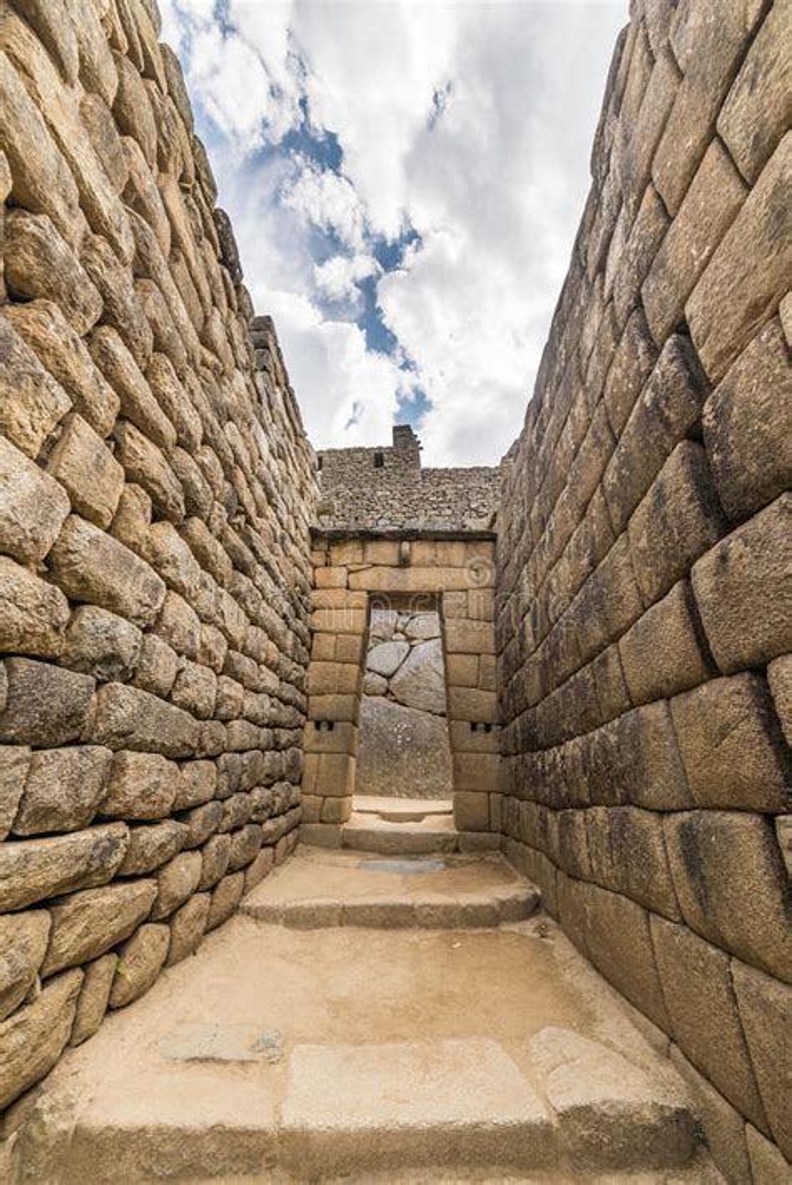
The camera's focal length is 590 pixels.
Estimate depth: the stone step at pixel (391, 891). -> about 13.1 feet
how long the stone step at pixel (391, 891) is? -> about 6.3 feet
